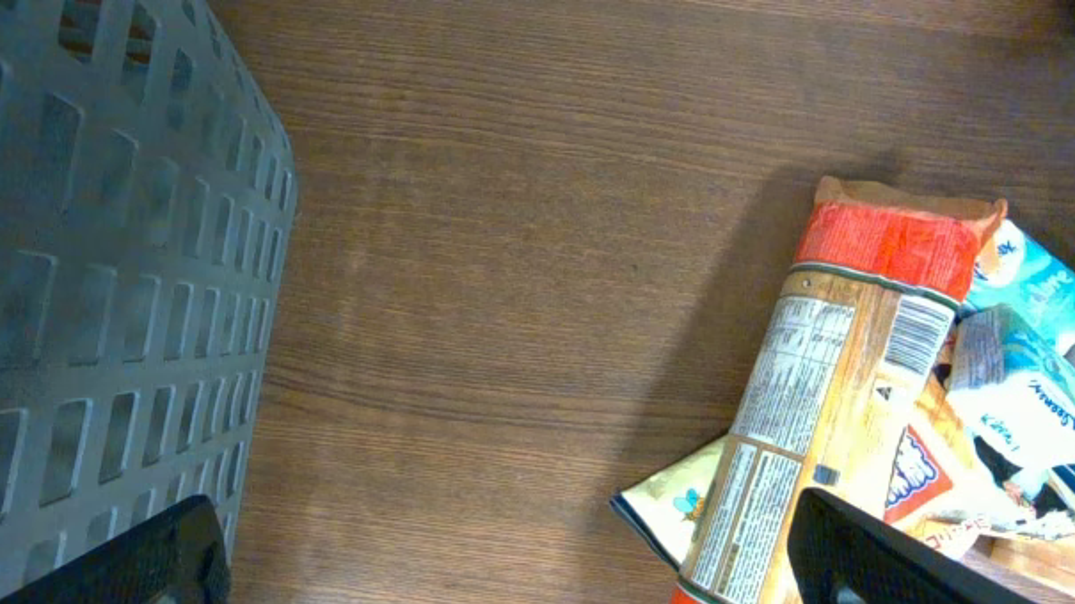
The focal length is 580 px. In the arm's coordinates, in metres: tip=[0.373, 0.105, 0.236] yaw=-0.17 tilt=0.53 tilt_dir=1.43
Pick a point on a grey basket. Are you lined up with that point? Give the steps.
Grey basket: at (119, 192)
Where the gripper would land: (514, 409)
Gap right in the picture ≈ -0.113 m
Gap up in the picture ≈ 0.075 m
Picture right, in the arm's axes = (cos(yaw), sin(yaw)) = (cos(-0.17), sin(-0.17)) = (0.986, -0.169)
Picture up, in the arm's axes = (-sin(yaw), cos(yaw)) = (0.169, 0.986)
Move = gap right × picture right + gap up × picture up = -0.113 × (0.986, -0.169) + 0.075 × (0.169, 0.986) = (-0.099, 0.093) m
Goal = tip + move = (0.373, 0.105) + (-0.099, 0.093) = (0.274, 0.198) m
Distance to move = √((-0.099)² + 0.093²) = 0.136 m
Lined up (within 0.02 m)? 0.136 ≥ 0.02, so no
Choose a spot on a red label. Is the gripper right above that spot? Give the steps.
Red label: at (912, 247)
Where the gripper would land: (514, 409)
Gap right in the picture ≈ 0.203 m
Gap up in the picture ≈ 0.089 m
Picture right, in the arm's axes = (cos(yaw), sin(yaw)) = (cos(-0.17), sin(-0.17)) = (0.986, -0.169)
Picture up, in the arm's axes = (-sin(yaw), cos(yaw)) = (0.169, 0.986)
Move = gap right × picture right + gap up × picture up = 0.203 × (0.986, -0.169) + 0.089 × (0.169, 0.986) = (0.215, 0.053) m
Goal = tip + move = (0.373, 0.105) + (0.215, 0.053) = (0.588, 0.158) m
Distance to move = √(0.215² + 0.053²) = 0.221 m
Lined up (within 0.02 m)? 0.221 ≥ 0.02, so no
